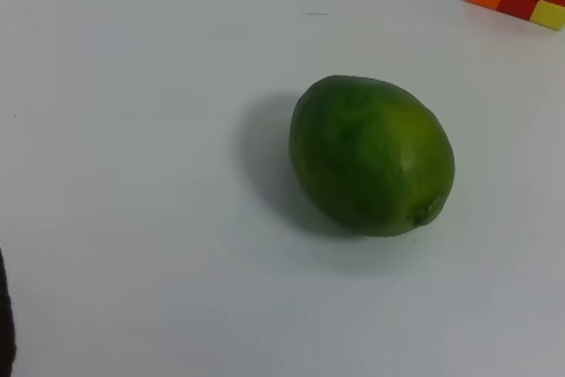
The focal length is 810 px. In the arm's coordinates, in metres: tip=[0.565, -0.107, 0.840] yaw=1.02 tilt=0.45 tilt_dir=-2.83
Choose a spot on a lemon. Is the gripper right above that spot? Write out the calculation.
Lemon: pixel (372, 154)
Where the gripper would land: (460, 150)
Gap right in the picture ≈ -0.027 m
Gap up in the picture ≈ -0.002 m
Picture right, in the arm's axes = (cos(yaw), sin(yaw)) = (cos(1.02), sin(1.02)) = (0.523, 0.852)
Picture up, in the arm's axes = (-sin(yaw), cos(yaw)) = (-0.852, 0.523)
Move = gap right × picture right + gap up × picture up = -0.027 × (0.523, 0.852) + (-0.002) × (-0.852, 0.523) = (-0.012, -0.024) m
Goal = tip + move = (0.565, -0.107) + (-0.012, -0.024) = (0.553, -0.131) m
Length of the move = √((-0.012)² + (-0.024)²) = 0.027 m
Lined up (within 0.02 m)? 0.027 ≥ 0.02, so no
